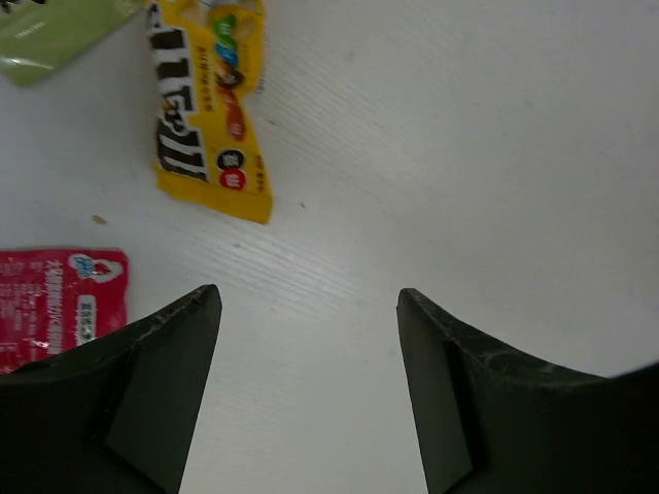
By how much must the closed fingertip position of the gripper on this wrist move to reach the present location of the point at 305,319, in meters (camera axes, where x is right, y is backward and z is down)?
(-0.005, -0.107, 0.027)

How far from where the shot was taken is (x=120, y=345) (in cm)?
8.9

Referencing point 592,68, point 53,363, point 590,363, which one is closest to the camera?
point 53,363

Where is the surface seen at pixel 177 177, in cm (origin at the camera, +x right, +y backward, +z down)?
(-7.0, -19.5, -3.5)

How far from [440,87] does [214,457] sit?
0.279 m

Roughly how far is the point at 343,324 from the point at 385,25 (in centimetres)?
17.4

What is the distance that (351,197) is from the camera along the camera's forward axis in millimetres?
233

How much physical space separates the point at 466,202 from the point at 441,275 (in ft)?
0.166

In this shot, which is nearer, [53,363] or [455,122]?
[53,363]

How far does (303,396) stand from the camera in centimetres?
27.9

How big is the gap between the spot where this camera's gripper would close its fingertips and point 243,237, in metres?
0.089

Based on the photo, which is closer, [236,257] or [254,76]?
[254,76]

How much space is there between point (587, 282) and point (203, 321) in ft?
0.968

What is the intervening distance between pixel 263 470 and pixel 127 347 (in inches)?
9.88

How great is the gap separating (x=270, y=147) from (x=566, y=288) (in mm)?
243

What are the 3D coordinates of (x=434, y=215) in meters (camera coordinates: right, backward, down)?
(0.069, -0.250, -0.022)

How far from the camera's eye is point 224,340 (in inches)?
9.75

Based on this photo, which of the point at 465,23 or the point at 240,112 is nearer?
the point at 240,112

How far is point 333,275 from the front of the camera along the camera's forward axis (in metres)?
0.249

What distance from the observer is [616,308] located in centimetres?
32.1

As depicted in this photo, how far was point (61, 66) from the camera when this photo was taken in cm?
17.7

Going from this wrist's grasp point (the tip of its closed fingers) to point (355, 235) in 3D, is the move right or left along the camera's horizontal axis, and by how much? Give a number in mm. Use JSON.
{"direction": "right", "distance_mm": 26}

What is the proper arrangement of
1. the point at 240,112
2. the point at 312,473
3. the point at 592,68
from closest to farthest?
1. the point at 240,112
2. the point at 592,68
3. the point at 312,473

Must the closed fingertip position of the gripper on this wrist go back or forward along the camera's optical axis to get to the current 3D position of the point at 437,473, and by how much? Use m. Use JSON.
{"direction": "back", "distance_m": 0.051}

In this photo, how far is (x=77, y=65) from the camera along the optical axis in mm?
179

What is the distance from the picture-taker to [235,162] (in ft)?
0.584

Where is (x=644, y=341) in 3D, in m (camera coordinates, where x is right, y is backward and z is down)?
(0.278, -0.344, 0.078)
